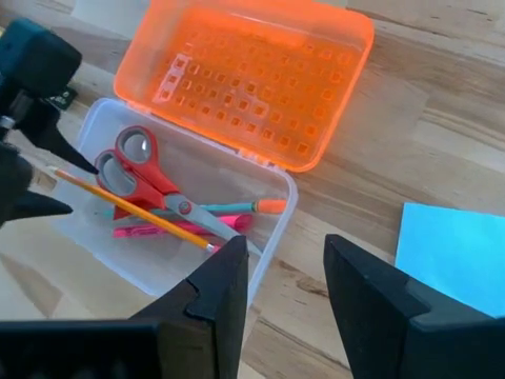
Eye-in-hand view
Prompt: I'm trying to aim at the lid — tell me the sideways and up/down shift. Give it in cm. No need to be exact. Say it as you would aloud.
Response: Left: two centimetres, then up: four centimetres.

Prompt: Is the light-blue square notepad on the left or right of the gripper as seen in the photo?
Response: Right.

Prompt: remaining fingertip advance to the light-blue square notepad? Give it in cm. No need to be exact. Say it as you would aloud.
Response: Eleven centimetres.

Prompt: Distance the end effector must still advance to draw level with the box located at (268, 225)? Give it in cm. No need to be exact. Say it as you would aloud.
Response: Sixteen centimetres.

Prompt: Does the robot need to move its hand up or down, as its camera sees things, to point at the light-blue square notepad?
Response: Down.

